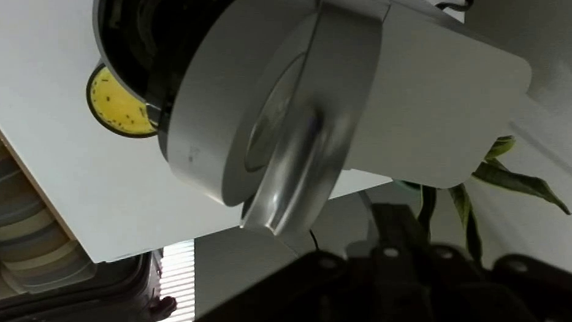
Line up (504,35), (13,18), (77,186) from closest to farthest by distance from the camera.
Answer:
(13,18)
(77,186)
(504,35)

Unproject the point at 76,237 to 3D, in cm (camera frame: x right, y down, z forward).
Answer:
(-30.9, 11.3, 68.2)

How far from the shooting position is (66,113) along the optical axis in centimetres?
57.7

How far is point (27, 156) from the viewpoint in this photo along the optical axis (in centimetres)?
60.0

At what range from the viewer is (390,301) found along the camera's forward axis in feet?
0.311

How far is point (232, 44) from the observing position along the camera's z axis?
17.2 centimetres

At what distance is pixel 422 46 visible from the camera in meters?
0.285

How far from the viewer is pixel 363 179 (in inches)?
27.97

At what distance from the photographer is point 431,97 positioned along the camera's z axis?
305 mm

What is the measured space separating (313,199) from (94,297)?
1020 millimetres

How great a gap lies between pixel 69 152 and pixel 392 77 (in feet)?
1.549

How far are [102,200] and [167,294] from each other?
2.023 feet

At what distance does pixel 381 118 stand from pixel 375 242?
176mm

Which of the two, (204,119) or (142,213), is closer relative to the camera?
(204,119)

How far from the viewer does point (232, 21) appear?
17.5 centimetres

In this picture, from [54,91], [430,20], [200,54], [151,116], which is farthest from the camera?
[54,91]

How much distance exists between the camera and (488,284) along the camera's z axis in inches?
4.01

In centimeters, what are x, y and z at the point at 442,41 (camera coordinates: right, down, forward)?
(10.0, -7.6, 28.6)

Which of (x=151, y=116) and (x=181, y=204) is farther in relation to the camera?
(x=181, y=204)

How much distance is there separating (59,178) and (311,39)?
0.557 meters

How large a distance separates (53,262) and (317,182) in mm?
737

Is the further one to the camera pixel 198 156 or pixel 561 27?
pixel 561 27

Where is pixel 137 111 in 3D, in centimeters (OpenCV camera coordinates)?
(-15.7, -5.1, 49.0)
